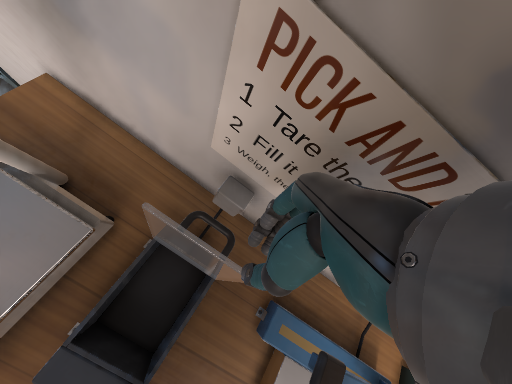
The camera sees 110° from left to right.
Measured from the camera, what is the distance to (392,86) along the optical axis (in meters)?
0.108

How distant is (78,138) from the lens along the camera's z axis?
43.5 centimetres

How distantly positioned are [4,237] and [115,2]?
0.373m

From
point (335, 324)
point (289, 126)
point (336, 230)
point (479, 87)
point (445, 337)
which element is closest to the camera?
point (445, 337)

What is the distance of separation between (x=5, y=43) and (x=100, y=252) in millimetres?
596

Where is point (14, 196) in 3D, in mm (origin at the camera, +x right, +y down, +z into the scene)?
(-394, 7, 294)

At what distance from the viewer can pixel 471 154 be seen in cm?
11.5

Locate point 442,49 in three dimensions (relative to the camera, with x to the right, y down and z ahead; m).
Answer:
(0.093, -0.071, 0.090)

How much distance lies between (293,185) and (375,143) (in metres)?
0.074

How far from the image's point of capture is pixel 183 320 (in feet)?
1.132

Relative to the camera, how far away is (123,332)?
0.368m

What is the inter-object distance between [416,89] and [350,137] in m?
0.048

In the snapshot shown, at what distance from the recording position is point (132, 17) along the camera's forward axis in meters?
0.178

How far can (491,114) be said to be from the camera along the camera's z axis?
99mm

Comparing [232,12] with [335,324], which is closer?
[232,12]

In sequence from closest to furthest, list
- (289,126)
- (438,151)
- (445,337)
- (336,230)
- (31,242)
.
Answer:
(445,337) < (336,230) < (438,151) < (289,126) < (31,242)

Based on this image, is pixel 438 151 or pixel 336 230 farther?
pixel 438 151

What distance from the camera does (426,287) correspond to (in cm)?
3.7

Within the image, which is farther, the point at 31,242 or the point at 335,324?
the point at 335,324

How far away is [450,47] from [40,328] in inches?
25.44

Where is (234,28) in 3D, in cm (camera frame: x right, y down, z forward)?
(-1.6, -12.3, 13.5)

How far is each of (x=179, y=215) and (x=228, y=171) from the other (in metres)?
0.214

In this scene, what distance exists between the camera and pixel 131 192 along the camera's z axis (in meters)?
0.443
